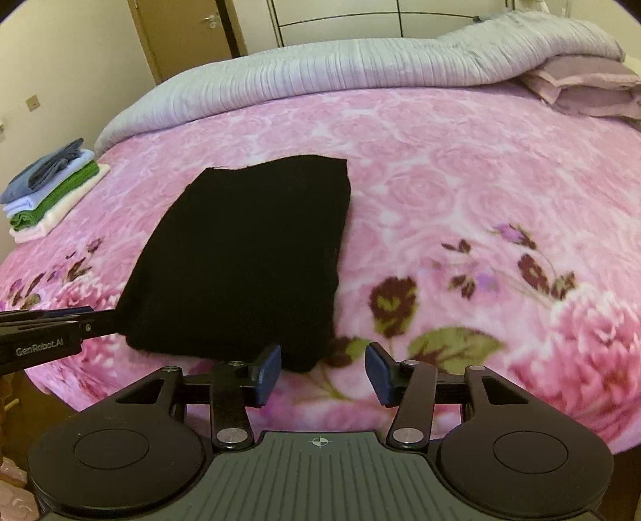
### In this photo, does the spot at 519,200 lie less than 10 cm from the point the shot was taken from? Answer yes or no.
No

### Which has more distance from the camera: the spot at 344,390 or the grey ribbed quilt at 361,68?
The grey ribbed quilt at 361,68

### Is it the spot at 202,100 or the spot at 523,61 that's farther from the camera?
The spot at 202,100

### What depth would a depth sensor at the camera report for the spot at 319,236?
Approx. 28.6 cm

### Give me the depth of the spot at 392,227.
Approx. 31.1 cm

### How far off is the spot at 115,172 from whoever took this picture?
Approx. 70.1 cm

